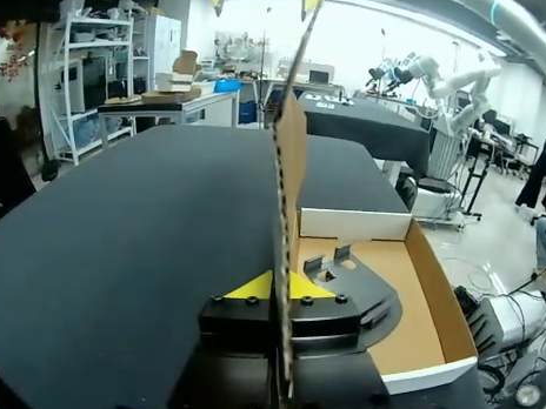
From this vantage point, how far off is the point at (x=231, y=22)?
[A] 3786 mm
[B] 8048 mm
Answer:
A
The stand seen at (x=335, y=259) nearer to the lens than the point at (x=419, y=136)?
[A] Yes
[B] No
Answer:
A
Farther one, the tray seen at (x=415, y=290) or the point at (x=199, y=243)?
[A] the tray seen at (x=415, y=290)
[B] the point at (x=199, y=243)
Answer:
B
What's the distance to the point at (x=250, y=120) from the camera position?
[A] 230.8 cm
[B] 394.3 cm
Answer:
B
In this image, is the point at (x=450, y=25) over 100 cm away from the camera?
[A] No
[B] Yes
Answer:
B
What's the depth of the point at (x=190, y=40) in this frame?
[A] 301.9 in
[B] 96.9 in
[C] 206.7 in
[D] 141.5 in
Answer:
D
